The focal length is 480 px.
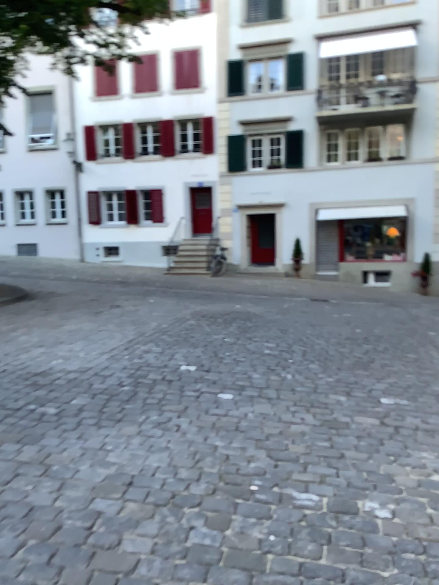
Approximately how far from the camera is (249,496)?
8.10ft

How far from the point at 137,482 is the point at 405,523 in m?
1.34

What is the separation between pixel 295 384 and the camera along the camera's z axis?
445 centimetres

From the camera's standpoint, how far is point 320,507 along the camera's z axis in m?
2.38

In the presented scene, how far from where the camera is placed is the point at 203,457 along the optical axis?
2.90 metres

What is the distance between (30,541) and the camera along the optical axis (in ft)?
6.77

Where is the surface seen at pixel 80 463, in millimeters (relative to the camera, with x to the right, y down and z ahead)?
(-792, 1017, 2768)

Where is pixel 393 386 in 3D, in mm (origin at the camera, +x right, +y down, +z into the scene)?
(1588, 910, 4402)

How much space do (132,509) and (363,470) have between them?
4.32 feet

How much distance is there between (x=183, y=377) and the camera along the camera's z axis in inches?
180

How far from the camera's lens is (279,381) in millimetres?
4504

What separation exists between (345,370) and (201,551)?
3.17 m

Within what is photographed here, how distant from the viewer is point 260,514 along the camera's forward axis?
90.9 inches

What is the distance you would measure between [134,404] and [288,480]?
1.54 m

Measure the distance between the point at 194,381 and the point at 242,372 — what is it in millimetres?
563

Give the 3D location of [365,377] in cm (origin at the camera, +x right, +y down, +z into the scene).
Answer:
(142, 88, 468)

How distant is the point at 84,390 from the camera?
4.06 metres
